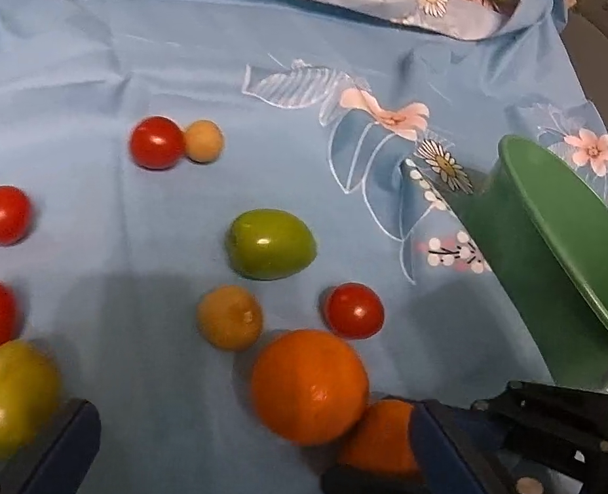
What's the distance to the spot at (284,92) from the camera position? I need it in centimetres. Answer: Depth: 28.3 cm.
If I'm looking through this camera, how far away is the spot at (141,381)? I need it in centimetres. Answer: Roughly 14.3 cm from the viewpoint.
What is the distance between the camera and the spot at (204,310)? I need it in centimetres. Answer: Looks like 15.6 cm.
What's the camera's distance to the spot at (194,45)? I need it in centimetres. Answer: About 31.8 cm from the camera.
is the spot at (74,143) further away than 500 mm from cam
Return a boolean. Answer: false
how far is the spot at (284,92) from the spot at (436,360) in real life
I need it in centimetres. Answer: Just about 20.9 cm.
